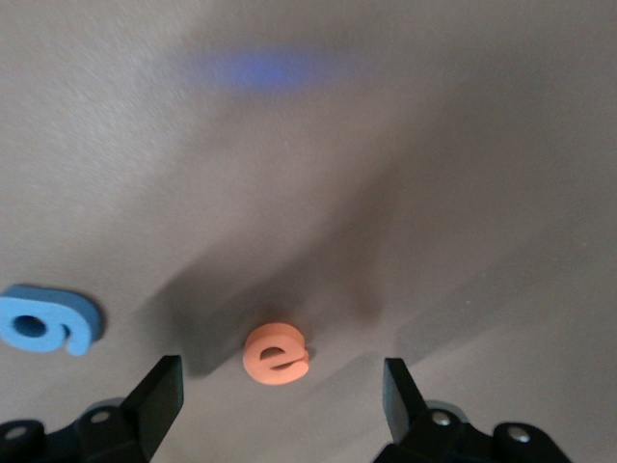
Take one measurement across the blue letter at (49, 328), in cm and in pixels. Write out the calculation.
Physical span: about 2.5 cm
Endpoints: (47, 352), (53, 288)
Span in the image = sqrt((53 - 47)^2 + (352 - 288)^2) = 64 px
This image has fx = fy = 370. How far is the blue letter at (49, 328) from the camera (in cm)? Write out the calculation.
Depth = focal length * physical span / span in the image = 370 * 2.5 / 64 = 14.5 cm
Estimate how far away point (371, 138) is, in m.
0.12
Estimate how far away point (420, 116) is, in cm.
12.3
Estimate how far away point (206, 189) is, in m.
0.13
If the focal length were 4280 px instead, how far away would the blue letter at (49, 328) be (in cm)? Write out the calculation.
Depth = focal length * physical span / span in the image = 4280 * 2.5 / 64 = 167.2 cm
